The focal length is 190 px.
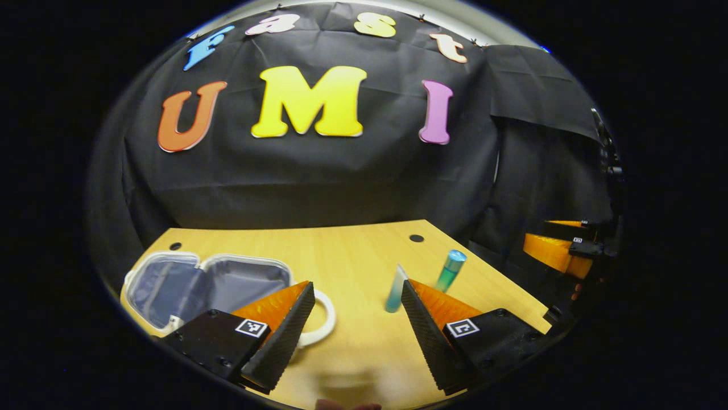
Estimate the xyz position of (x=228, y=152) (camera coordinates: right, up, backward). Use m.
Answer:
(-0.404, 0.185, -0.411)

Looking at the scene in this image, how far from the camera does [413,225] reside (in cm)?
65.0

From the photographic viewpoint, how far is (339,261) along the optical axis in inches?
17.05

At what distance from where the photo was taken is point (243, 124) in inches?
15.56

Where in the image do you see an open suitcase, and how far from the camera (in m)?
(228, 282), 0.274 m

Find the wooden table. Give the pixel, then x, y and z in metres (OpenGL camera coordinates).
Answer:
[352,250], at (-0.027, -0.135, -0.483)

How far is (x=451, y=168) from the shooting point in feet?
2.118

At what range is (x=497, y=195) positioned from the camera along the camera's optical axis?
64.5 cm

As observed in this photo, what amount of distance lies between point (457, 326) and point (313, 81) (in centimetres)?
63.9

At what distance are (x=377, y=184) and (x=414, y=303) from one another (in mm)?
508

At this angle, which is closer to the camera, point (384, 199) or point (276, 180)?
point (276, 180)

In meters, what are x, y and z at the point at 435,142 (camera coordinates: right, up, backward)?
(0.263, 0.266, -0.580)

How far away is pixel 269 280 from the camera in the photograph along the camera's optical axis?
311 millimetres

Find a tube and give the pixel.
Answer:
(393, 290)

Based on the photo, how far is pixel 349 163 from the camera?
53.3cm

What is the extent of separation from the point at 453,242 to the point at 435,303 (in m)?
0.514

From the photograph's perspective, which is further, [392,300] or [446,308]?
[392,300]

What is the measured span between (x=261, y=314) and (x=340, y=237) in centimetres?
46.7

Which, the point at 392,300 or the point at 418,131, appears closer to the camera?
the point at 392,300

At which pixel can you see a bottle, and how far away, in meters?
[451,271], 0.269 meters

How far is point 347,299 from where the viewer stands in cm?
31.1
